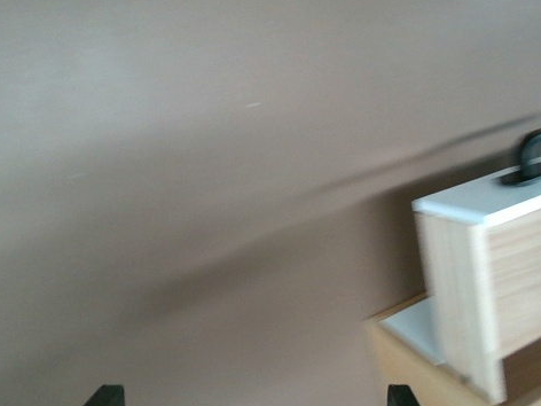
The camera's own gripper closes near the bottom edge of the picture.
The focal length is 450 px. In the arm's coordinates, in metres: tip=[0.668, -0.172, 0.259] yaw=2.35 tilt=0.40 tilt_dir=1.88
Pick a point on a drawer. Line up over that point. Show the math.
Drawer: pixel (539, 256)
Going straight down, the gripper lands at: (171, 225)
Gap right in the picture ≈ 0.341 m
Gap up in the picture ≈ -0.046 m
Picture right, in the arm's axes = (cos(yaw), sin(yaw)) = (cos(2.35), sin(2.35)) = (-0.703, 0.711)
Picture up, in the arm's axes = (-sin(yaw), cos(yaw)) = (-0.711, -0.703)
Move = gap right × picture right + gap up × picture up = 0.341 × (-0.703, 0.711) + (-0.046) × (-0.711, -0.703) = (-0.207, 0.275) m
Goal = tip + move = (0.668, -0.172) + (-0.207, 0.275) = (0.461, 0.103) m
Length of the move = √((-0.207)² + 0.275²) = 0.344 m
Lined up already (within 0.02 m)? 0.344 ≥ 0.02, so no
